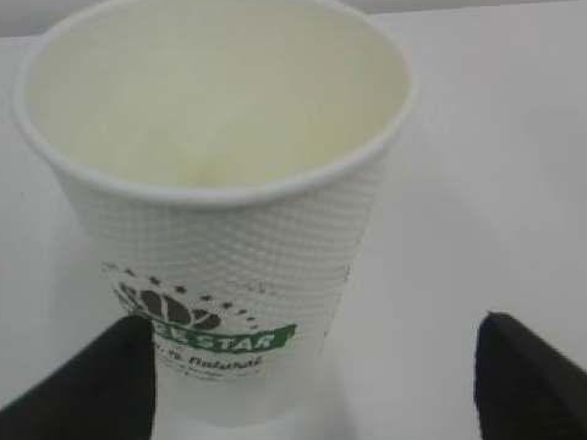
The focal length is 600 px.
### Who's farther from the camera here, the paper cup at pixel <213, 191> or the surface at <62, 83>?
surface at <62, 83>

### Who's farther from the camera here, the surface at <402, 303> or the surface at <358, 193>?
surface at <402, 303>

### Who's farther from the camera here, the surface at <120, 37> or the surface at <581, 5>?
surface at <581, 5>

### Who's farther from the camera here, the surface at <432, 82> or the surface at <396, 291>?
surface at <432, 82>

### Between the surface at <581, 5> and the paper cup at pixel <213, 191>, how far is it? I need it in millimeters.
424

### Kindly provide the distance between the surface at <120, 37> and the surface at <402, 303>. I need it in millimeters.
143

